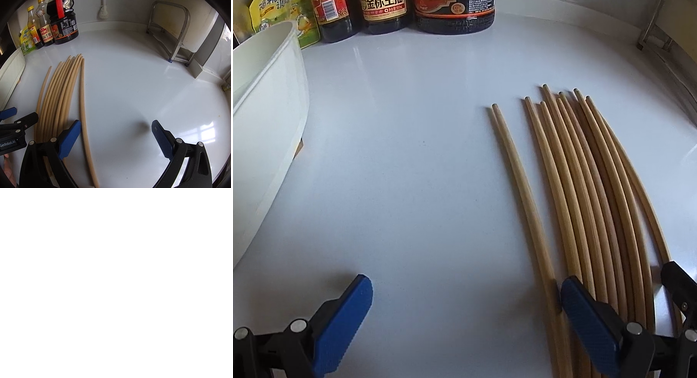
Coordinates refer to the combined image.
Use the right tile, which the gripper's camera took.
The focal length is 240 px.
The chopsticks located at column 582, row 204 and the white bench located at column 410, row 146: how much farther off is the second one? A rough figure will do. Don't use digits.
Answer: two centimetres
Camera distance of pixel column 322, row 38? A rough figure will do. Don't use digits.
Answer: twenty-five centimetres
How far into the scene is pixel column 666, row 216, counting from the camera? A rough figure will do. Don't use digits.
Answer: thirteen centimetres
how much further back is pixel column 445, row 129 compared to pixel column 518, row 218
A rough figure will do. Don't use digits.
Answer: three centimetres
